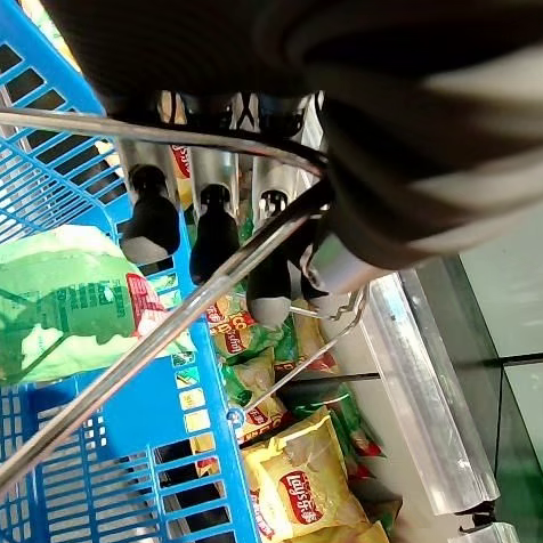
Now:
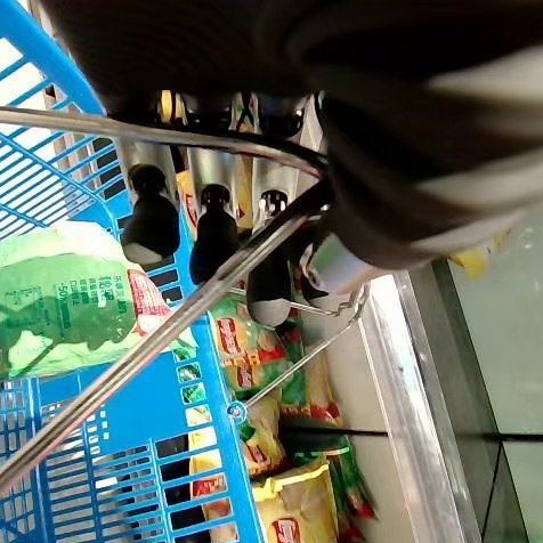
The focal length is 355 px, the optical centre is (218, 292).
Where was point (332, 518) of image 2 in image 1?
[340, 464]
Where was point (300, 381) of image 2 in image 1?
[291, 337]
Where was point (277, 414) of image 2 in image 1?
[272, 373]
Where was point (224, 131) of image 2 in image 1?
on the gripper
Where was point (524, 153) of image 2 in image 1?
on the gripper
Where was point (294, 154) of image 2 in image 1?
on the gripper
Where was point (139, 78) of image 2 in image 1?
on the gripper
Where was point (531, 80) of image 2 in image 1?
on the gripper
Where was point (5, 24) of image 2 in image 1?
moved
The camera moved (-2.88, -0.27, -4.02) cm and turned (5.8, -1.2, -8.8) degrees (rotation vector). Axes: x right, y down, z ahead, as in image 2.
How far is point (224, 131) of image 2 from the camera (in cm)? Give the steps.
Match in image 1: it moves with the camera, so can't triangulate
Estimated depth ≈ 8.3 cm
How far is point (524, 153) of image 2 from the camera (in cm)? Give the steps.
Match in image 1: it moves with the camera, so can't triangulate
Estimated depth ≈ 4.6 cm
